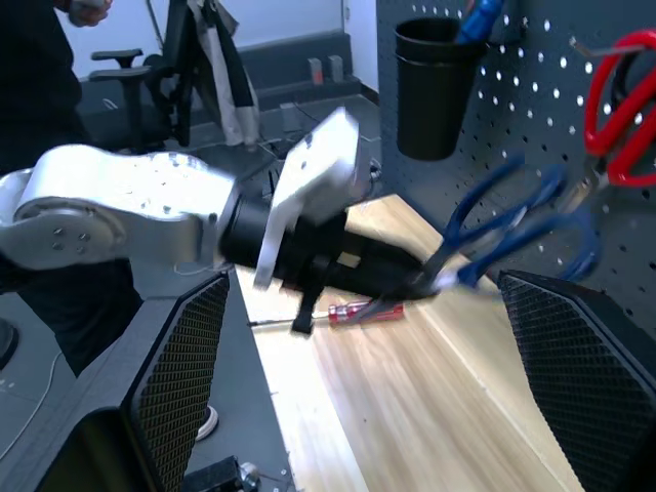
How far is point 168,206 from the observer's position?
0.215m

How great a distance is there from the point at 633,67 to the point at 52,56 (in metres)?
0.856

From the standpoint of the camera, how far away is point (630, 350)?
65mm

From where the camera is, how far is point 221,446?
3.377 feet

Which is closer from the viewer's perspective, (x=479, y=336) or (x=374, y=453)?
(x=374, y=453)

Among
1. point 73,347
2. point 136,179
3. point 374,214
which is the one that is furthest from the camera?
point 73,347

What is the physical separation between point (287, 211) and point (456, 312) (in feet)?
1.033

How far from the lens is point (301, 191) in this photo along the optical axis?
0.192 meters

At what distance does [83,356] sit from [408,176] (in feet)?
2.557

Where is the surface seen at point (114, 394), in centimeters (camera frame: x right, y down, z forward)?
(-3.1, 2.2, 6.0)

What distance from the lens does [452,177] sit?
508 mm

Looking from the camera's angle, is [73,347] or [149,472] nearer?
[149,472]

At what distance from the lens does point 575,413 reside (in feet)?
0.247

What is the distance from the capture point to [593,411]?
70 mm

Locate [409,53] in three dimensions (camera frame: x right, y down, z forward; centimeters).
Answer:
(7.0, -15.4, 32.4)

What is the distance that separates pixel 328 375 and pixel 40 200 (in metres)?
0.297

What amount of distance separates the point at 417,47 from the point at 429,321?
0.277m

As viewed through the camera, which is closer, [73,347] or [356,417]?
[356,417]

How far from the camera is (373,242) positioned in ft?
0.795

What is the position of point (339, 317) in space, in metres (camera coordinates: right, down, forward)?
(0.019, 0.081, 0.458)

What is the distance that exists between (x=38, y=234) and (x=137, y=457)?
191mm

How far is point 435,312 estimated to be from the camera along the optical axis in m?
0.457

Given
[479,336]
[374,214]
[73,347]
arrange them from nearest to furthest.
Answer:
[479,336] < [374,214] < [73,347]
